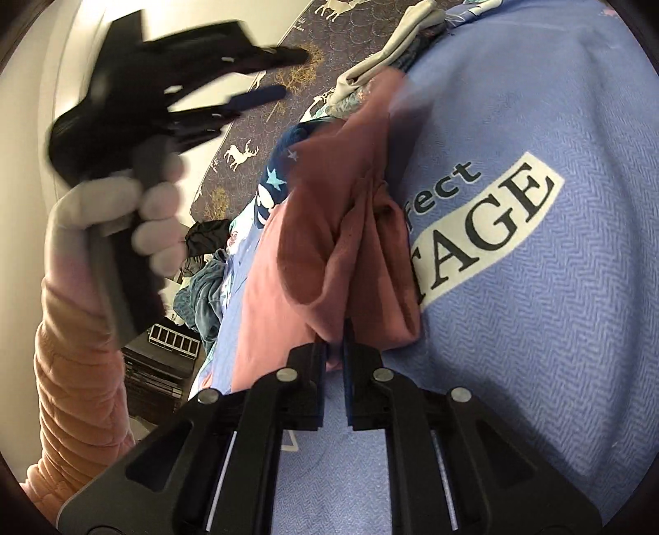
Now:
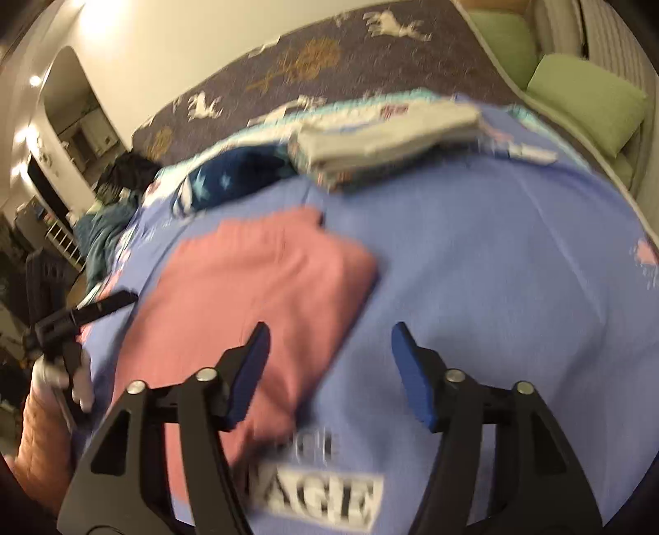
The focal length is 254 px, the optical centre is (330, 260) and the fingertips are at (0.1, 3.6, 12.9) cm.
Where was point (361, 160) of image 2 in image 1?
[378, 62]
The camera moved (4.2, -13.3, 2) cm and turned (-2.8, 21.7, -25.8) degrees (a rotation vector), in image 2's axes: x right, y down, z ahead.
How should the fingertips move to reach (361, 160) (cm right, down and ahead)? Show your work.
Same point in image 1: (378, 62)
Lens distortion: too large to triangulate
Depth by eye ~ 24.6 cm
Right of the camera ~ 3.2 cm
Down from the camera ~ -10.3 cm
Offset = (right, down, depth) - fingertips = (3.2, -10.3, 24.6) - (0.1, 3.6, 12.9) = (3.1, -13.9, 11.7) cm
Between the fingers? no
